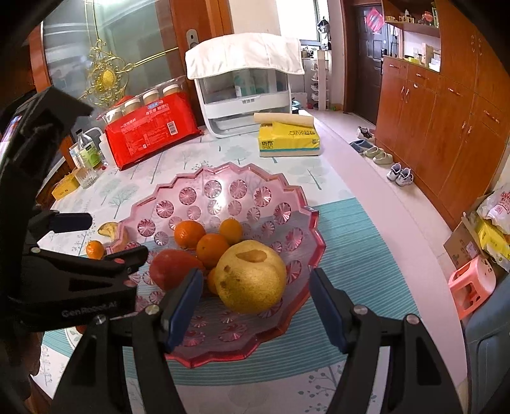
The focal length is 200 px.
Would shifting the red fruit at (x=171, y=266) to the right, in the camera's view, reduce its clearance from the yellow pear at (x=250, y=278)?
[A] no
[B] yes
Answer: B
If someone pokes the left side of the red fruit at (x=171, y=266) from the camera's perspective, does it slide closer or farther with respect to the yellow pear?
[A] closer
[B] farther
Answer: A
